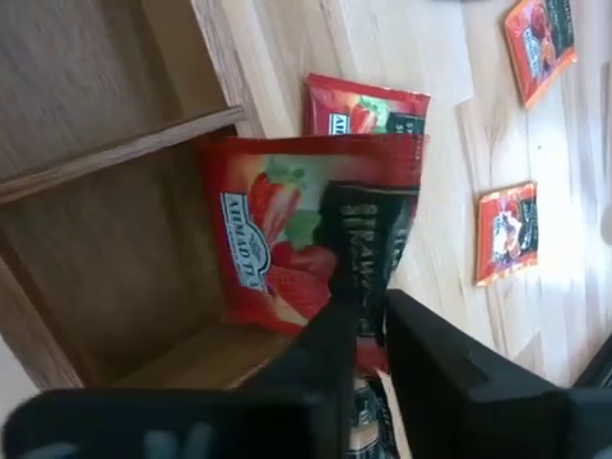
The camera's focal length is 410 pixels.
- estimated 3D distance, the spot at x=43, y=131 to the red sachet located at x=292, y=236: 0.082 meters
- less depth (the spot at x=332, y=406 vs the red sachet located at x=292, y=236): The spot at x=332, y=406
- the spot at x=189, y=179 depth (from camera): 0.158 meters
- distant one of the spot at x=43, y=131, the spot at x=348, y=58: The spot at x=348, y=58
